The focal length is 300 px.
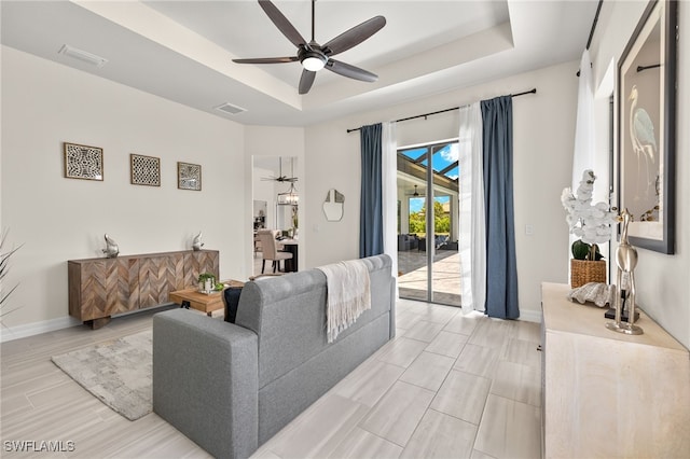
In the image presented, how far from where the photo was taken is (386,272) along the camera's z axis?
2758mm

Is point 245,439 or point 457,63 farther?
point 457,63

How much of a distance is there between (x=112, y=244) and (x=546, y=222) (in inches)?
200

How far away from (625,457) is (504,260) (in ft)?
8.78

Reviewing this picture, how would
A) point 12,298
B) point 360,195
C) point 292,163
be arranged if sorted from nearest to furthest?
point 12,298
point 360,195
point 292,163

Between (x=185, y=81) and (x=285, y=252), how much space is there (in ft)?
13.7

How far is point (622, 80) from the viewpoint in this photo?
1.72 m

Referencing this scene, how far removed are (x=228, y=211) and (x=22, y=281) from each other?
103 inches

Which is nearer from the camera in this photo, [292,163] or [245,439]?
[245,439]

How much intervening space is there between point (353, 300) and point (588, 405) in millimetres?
1366

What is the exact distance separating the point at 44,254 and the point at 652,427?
191 inches

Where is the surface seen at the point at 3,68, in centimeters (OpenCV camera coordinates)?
(-338, -159, 293)

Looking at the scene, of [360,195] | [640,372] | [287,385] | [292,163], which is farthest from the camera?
[292,163]

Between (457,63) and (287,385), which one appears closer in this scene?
(287,385)

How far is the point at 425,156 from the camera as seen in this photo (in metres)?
4.43

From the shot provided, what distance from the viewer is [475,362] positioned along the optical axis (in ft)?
8.22

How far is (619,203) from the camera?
1.82 meters

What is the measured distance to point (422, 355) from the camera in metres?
2.65

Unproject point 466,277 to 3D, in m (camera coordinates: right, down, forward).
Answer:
(1.56, 0.62, 3.82)

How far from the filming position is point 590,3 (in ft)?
7.84

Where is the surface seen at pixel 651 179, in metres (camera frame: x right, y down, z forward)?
(1.35, -0.22, 1.30)

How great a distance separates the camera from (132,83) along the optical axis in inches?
146

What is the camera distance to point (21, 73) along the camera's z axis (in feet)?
9.94
